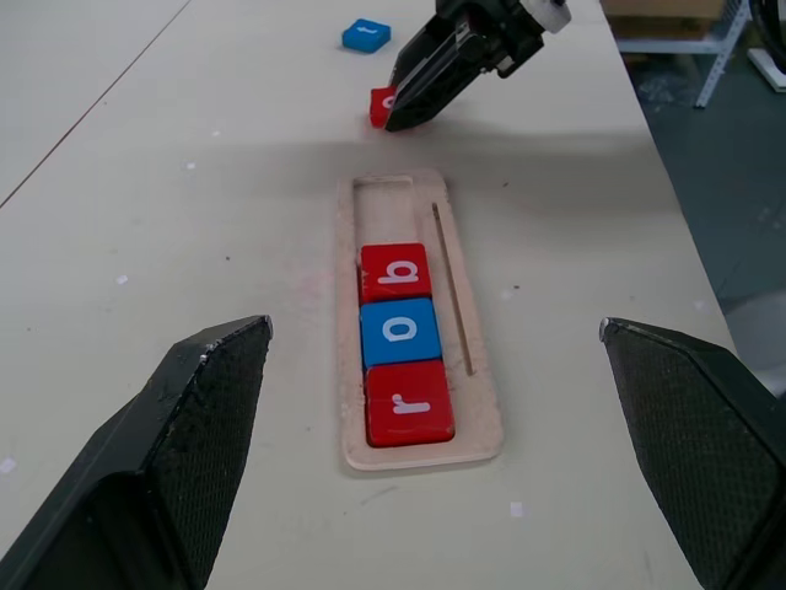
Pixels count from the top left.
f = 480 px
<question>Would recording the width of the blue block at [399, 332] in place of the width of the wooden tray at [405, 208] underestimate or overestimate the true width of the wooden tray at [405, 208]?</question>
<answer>underestimate</answer>
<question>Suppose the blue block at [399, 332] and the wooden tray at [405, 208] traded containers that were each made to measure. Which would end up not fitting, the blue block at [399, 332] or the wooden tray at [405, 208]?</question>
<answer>the wooden tray</answer>
